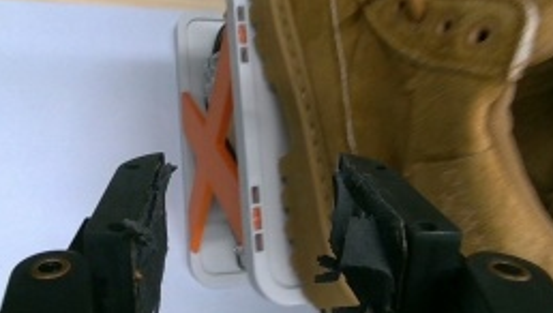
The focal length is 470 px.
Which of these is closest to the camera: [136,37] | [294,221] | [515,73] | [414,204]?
[414,204]

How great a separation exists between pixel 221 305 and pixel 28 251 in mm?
173

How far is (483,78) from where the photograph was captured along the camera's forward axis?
147mm

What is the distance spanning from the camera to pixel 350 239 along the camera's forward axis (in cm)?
9.7

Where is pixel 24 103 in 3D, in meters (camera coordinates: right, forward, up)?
(-0.218, 0.379, 0.046)

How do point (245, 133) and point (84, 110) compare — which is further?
point (84, 110)

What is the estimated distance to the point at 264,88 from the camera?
272 mm

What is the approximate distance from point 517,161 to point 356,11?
10.2 centimetres

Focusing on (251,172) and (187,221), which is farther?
(187,221)

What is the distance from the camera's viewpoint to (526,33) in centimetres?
14.1

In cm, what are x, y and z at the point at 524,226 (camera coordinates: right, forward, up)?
(7.3, 15.0, -2.1)

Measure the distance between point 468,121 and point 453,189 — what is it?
2.2 cm

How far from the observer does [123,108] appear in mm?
411

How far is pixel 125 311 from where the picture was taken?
74mm

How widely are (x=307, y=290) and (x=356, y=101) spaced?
0.11m

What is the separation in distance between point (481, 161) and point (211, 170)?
0.692 feet

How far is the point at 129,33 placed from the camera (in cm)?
42.7

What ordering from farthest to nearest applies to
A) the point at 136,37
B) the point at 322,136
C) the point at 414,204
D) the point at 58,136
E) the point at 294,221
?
1. the point at 136,37
2. the point at 58,136
3. the point at 294,221
4. the point at 322,136
5. the point at 414,204

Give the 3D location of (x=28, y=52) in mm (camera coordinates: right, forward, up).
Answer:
(-219, 389, 93)

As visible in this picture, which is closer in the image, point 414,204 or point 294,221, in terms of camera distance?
point 414,204

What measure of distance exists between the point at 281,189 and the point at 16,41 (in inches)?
11.39

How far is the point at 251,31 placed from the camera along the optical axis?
277 mm

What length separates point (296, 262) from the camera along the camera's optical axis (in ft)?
0.85
